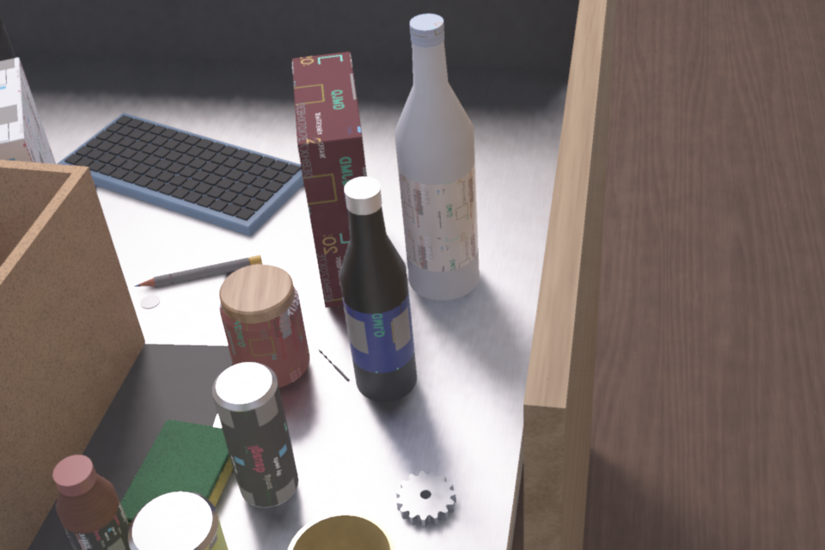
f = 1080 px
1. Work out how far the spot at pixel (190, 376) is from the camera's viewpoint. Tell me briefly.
Along the camera's viewing axis, the spot at pixel (190, 376) is 1.067 meters out.
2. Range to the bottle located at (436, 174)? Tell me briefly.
The depth of the bottle located at (436, 174) is 1.020 meters.
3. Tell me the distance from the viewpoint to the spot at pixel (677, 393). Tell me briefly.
Measured from the camera, the spot at pixel (677, 393) is 2.066 meters away.
